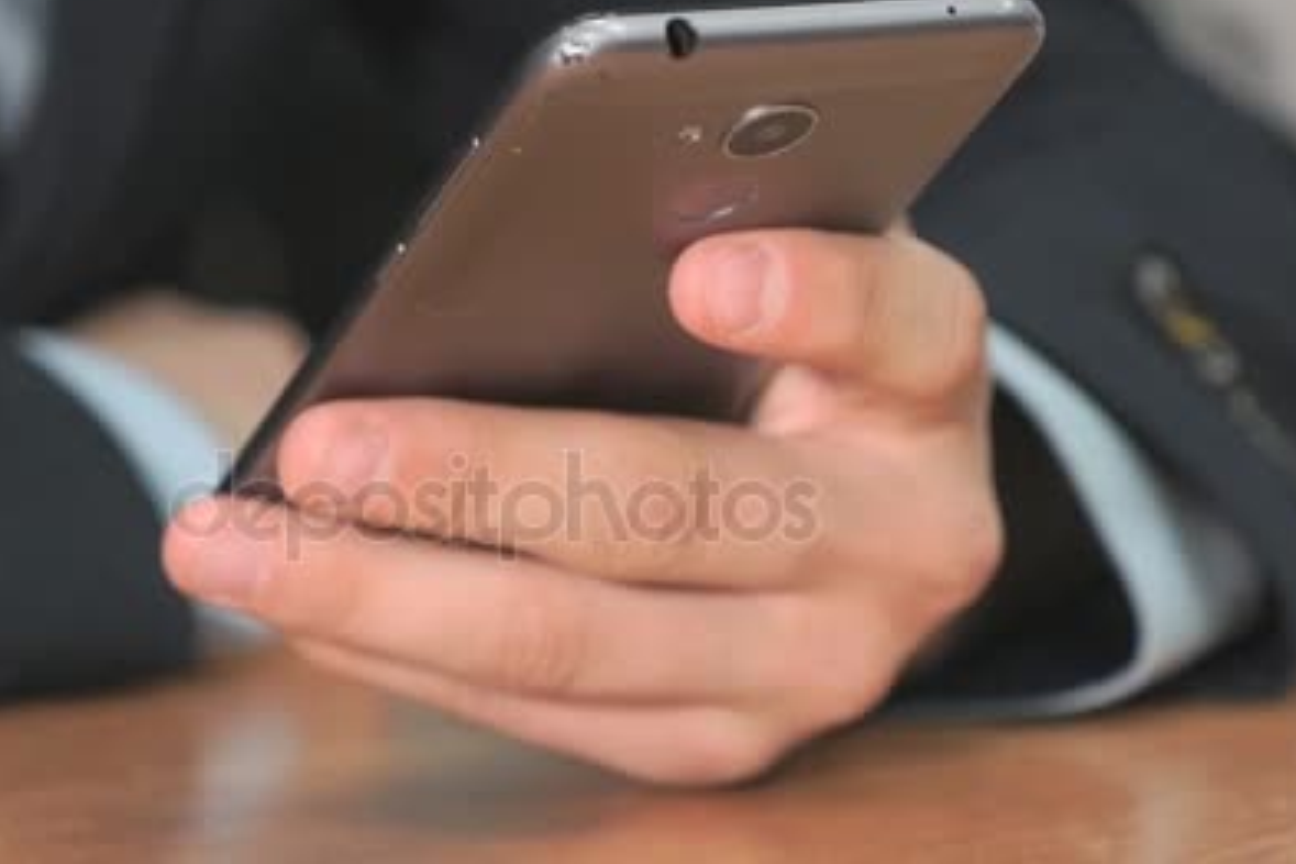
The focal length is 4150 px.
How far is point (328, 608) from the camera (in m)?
0.613
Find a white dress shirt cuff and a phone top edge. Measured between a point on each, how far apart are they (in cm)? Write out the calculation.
White dress shirt cuff: at (1132, 535), depth ≈ 70.9 cm
Phone top edge: at (793, 21), depth ≈ 56.1 cm
Difference across the image ≈ 10.4 cm
Depth difference = 70.9 - 56.1 = 14.8 cm
Total distance = √(difference across the image² + depth difference²) = √(10.4² + 14.8²) = 18.1 cm
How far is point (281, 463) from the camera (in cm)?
60.0
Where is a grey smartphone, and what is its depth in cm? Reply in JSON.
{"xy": [651, 196], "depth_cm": 58.9}
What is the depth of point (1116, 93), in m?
0.789
